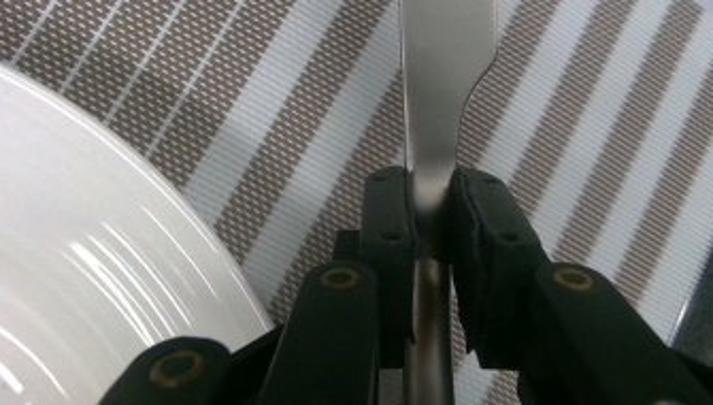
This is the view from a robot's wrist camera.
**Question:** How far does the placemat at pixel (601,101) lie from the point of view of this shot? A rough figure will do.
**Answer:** 14 centimetres

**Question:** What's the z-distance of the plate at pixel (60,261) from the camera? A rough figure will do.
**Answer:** 9 centimetres

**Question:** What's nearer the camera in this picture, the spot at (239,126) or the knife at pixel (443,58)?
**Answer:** the knife at pixel (443,58)

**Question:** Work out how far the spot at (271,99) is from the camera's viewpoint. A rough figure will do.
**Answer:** 13 centimetres

